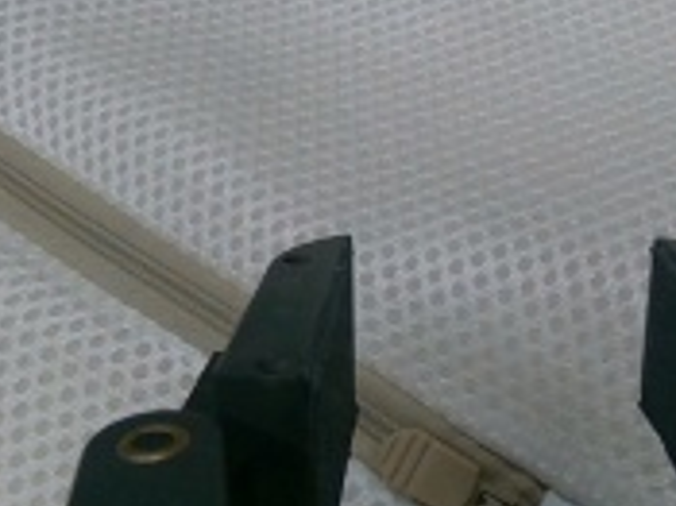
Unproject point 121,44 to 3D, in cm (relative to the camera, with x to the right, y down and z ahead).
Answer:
(-4.5, -4.4, 18.4)

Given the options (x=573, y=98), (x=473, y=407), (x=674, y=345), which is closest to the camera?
(x=674, y=345)

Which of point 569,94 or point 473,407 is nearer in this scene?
point 473,407

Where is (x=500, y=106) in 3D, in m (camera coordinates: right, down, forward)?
(0.033, -0.030, 0.168)

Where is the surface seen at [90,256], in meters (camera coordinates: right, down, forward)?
(-0.047, 0.001, 0.168)

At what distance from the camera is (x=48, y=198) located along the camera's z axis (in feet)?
0.571

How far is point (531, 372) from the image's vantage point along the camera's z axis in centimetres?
14.3

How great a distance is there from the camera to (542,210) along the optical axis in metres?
0.155

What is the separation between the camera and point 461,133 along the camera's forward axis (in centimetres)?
16.6

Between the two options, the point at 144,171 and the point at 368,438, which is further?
the point at 144,171

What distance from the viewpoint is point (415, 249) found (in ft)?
0.511

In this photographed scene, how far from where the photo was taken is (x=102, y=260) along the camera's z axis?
16.7cm

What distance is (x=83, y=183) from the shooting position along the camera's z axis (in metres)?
0.173

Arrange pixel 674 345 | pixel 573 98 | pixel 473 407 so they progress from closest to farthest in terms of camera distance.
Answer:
pixel 674 345 < pixel 473 407 < pixel 573 98

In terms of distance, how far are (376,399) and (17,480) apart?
6.0 centimetres

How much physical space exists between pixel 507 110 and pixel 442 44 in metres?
0.022

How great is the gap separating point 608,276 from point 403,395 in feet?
0.140

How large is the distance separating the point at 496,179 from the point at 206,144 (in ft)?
0.191

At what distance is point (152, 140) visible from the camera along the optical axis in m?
0.174

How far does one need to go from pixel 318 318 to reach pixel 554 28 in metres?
0.118

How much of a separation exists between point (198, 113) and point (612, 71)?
0.279 ft

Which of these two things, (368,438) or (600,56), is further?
(600,56)

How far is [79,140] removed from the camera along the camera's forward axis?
0.177 m
